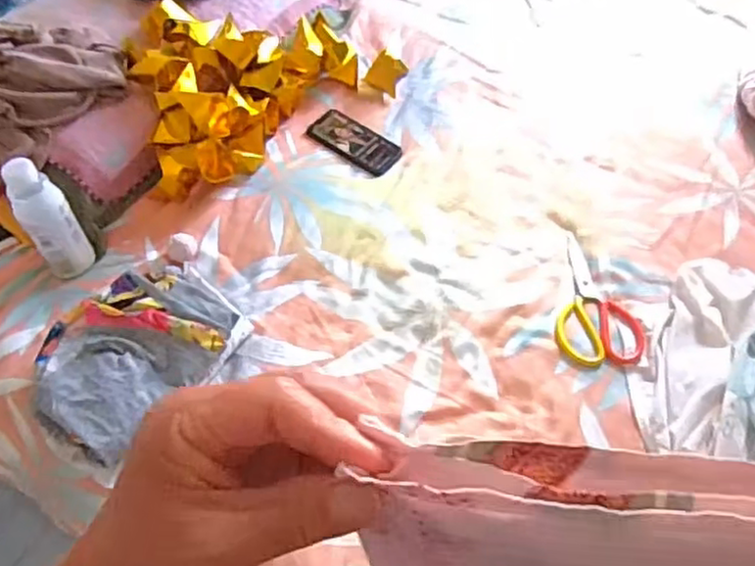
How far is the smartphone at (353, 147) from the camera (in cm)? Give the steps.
Edge pixels: (314, 121), (393, 165)
Actual size across the line of sight ~ 14.9 cm
Size in pixels = sqrt((393 - 314)**2 + (165 - 121)**2) = 90 px
Focal length ~ 680 px
Depth = focal length * actual size / size in pixels = 680 * 14.9 / 90 = 112.6 cm
